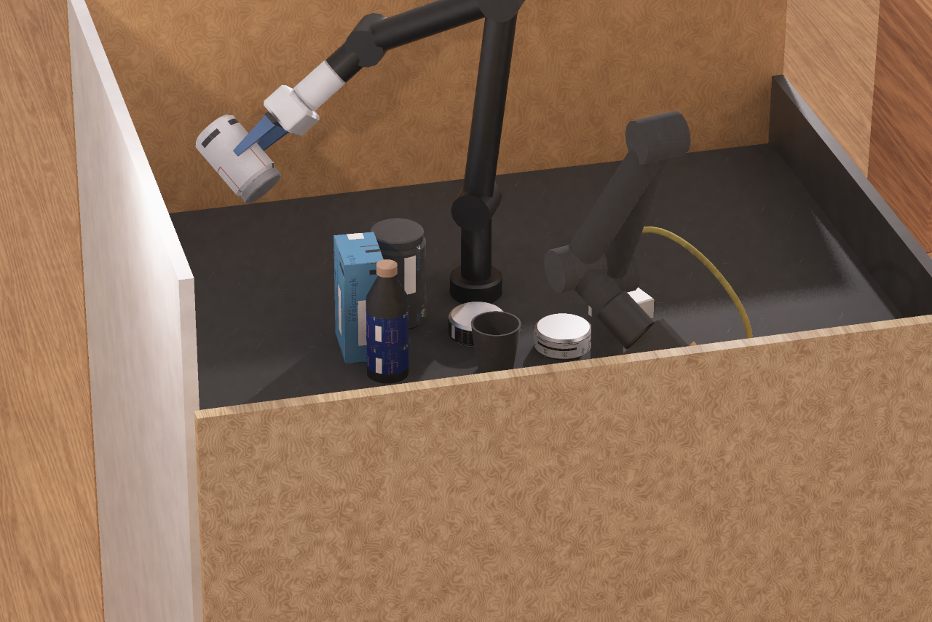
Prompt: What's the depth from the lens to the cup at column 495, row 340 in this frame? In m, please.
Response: 4.75m

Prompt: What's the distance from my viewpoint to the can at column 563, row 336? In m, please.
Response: 4.83m

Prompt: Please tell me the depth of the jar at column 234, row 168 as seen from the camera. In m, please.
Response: 4.97m

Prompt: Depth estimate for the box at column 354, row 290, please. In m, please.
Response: 4.77m

